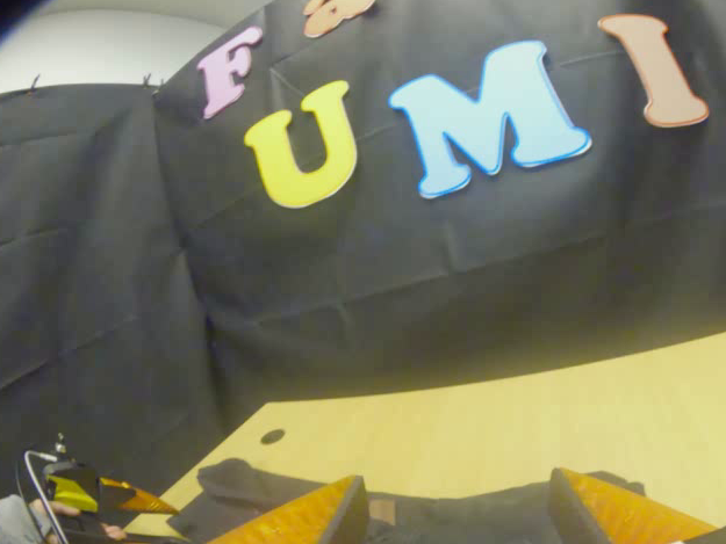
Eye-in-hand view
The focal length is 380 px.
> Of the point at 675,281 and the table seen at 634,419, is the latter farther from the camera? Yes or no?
No
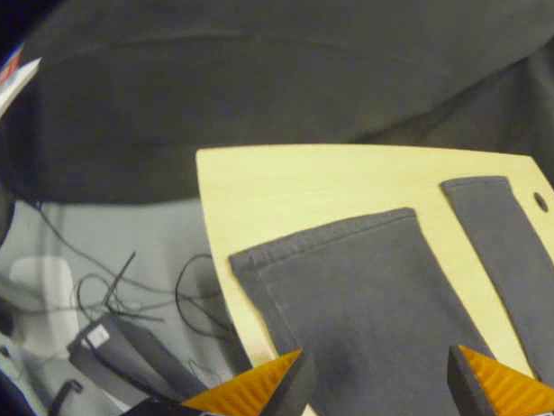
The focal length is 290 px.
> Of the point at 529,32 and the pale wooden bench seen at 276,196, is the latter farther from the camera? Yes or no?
No
